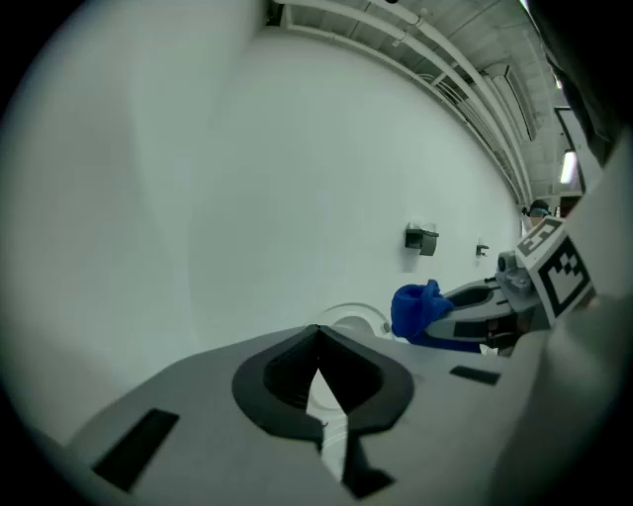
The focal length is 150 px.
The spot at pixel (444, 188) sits 82.5 centimeters from the camera.
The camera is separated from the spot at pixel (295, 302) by 61.1 centimeters.
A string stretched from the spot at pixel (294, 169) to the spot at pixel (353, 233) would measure 38.0 centimeters.
